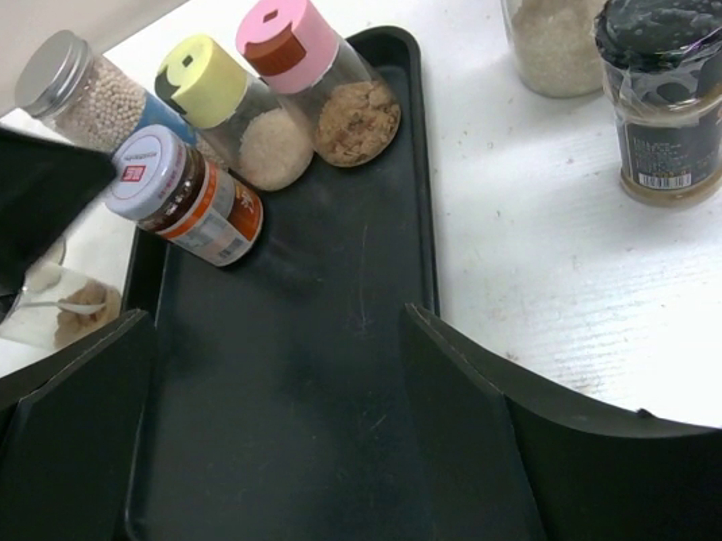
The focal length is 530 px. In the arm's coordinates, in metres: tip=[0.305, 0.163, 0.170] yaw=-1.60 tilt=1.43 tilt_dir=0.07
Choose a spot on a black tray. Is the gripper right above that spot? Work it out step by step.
Black tray: pixel (277, 460)
Going straight down, the gripper lands at: (459, 417)
Offset right in the image ≈ -0.107 m
Offset up in the image ≈ -0.009 m
Image right, in the arm's axes = (cos(yaw), sin(yaw)) = (cos(-1.60), sin(-1.60)) = (-0.029, -1.000)
Image up, in the arm's axes = (-sin(yaw), cos(yaw)) = (1.000, -0.029)
Move = offset right × image right + offset up × image up = -0.107 × (-0.029, -1.000) + (-0.009) × (1.000, -0.029) = (-0.006, 0.107) m
Target = tip + move = (0.305, 0.163) + (-0.006, 0.107) = (0.299, 0.270) m
Length of the move = √((-0.006)² + 0.107²) = 0.107 m
Lined up (within 0.02 m)? 0.107 ≥ 0.02, so no
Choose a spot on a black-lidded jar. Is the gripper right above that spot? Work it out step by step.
Black-lidded jar: pixel (660, 23)
Going straight down, the gripper lands at: (459, 417)
Offset right in the image ≈ 0.119 m
Offset up in the image ≈ 0.086 m
Image right, in the arm's axes = (cos(yaw), sin(yaw)) = (cos(-1.60), sin(-1.60)) = (-0.029, -1.000)
Image up, in the arm's axes = (-sin(yaw), cos(yaw)) = (1.000, -0.029)
Move = offset right × image right + offset up × image up = 0.119 × (-0.029, -1.000) + 0.086 × (1.000, -0.029) = (0.083, -0.121) m
Target = tip + move = (0.305, 0.163) + (0.083, -0.121) = (0.388, 0.042) m
Length of the move = √(0.083² + (-0.121)²) = 0.147 m
Lined up (within 0.02 m)? 0.147 ≥ 0.02, so no
